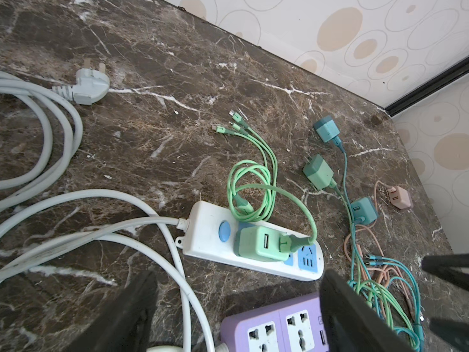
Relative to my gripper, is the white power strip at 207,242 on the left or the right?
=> left
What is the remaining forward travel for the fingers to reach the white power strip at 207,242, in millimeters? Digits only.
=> 101
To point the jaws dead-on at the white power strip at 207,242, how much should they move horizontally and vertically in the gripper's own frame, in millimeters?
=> left: 29; down: 81
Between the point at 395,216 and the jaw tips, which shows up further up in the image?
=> the point at 395,216
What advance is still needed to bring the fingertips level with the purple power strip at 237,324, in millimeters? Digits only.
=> 56
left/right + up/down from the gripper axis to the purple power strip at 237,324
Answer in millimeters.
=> right: 1; down: 135
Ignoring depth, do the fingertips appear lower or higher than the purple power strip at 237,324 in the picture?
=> higher
